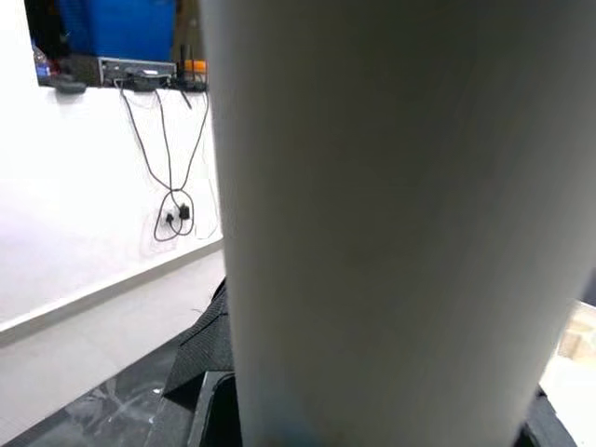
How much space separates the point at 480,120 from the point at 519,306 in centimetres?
2.6

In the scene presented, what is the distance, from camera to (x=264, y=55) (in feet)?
0.153

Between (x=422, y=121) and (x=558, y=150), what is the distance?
18mm

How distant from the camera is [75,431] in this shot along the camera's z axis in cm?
31.0

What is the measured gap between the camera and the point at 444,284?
0.165ft

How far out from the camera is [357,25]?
4.5 cm

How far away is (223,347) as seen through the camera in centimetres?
7.4

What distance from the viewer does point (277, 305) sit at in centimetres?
5.4

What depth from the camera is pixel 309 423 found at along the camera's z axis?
0.197 ft

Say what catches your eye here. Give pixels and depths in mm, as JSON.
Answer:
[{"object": "leg", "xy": [391, 213], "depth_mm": 49}]

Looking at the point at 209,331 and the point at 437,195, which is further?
the point at 209,331

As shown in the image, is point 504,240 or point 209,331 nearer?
point 504,240

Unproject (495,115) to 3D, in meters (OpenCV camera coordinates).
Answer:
(0.024, -0.013, 0.046)

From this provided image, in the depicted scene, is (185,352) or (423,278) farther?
(185,352)

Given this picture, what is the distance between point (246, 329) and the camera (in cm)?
5.9

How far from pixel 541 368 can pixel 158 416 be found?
0.211 feet

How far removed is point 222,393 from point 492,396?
45 millimetres

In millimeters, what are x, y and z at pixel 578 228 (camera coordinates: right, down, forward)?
(37, 1, 50)
